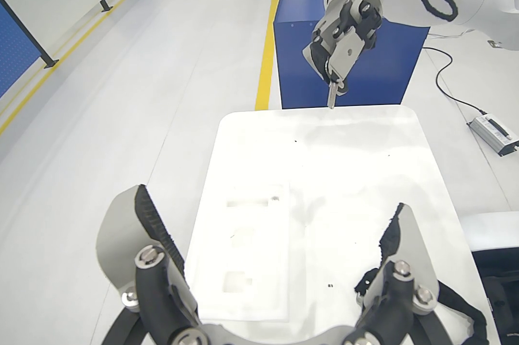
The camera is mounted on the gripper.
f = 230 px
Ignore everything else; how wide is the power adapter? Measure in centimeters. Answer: 14.1 cm
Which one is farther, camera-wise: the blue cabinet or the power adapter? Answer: the power adapter
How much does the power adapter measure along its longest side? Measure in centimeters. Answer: 28.8 cm
